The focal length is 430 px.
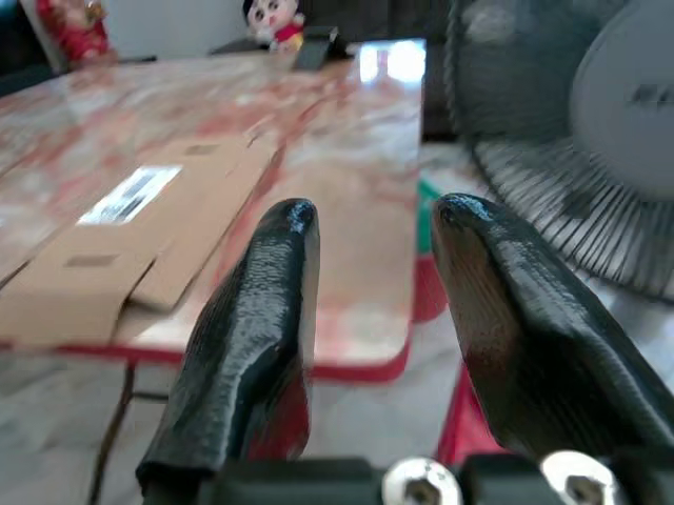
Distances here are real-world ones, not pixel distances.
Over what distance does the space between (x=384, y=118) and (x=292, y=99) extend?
0.172 meters

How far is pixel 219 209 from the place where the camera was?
0.345 metres

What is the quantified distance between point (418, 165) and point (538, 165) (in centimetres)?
10.8

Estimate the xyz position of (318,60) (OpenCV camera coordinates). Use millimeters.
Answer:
(-25, -325, 739)

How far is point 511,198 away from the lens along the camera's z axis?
34.5cm

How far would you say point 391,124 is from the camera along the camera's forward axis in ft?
1.583

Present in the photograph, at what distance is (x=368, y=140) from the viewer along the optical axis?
0.452 m

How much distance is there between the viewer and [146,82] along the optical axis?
0.821 meters

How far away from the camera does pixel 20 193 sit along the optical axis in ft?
1.433

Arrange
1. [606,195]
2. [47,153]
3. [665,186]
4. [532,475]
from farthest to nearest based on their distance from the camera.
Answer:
[47,153]
[606,195]
[665,186]
[532,475]

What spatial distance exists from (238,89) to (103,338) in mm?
542

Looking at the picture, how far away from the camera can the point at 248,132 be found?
0.514 meters

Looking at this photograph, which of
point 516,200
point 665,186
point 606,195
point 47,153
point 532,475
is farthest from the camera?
point 47,153

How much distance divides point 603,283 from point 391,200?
175 mm

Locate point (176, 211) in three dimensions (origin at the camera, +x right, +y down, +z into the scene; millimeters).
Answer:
(-125, -29, 342)

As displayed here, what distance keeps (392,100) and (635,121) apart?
0.380 m

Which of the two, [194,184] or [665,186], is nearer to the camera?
[665,186]

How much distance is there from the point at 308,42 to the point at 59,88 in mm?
523

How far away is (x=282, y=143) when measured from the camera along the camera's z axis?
0.470m

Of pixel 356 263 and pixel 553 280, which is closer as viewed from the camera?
pixel 553 280

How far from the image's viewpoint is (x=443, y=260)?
0.093 metres

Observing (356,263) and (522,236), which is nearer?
(522,236)

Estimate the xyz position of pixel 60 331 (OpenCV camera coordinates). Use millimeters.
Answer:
(-157, 48, 249)
